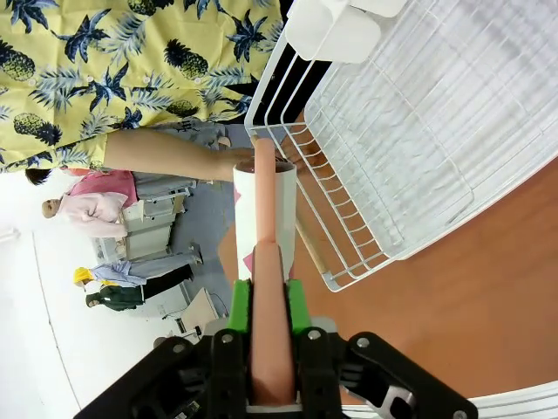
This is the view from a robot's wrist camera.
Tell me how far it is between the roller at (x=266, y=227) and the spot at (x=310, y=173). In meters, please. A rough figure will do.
Approximately 0.5 m.
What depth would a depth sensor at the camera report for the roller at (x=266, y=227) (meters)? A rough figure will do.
Around 0.2 m.
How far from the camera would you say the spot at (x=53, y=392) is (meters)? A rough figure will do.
About 3.4 m from the camera.
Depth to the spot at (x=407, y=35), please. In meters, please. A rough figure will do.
0.4 m from the camera.
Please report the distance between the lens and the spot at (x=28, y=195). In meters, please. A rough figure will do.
Maybe 3.6 m.
